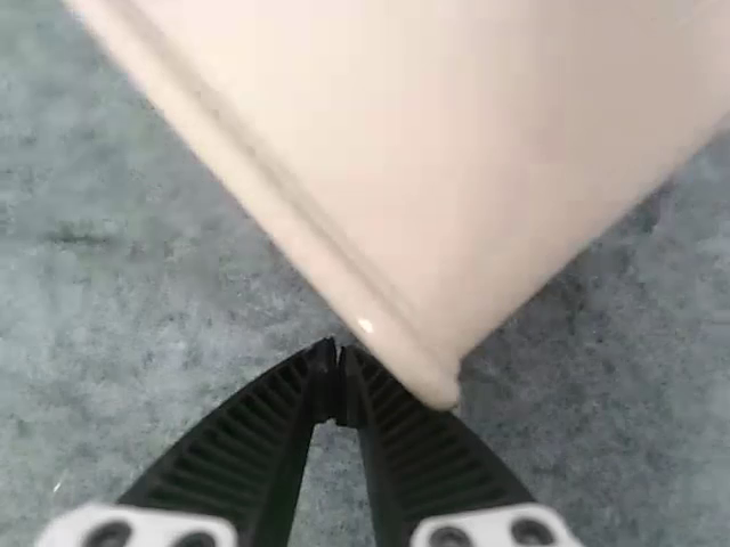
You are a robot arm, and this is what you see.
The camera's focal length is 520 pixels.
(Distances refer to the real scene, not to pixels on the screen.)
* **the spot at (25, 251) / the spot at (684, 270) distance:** 7.1 inches
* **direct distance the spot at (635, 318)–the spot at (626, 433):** 1.1 inches
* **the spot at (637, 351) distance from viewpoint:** 5.2 inches
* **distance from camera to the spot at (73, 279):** 5.7 inches
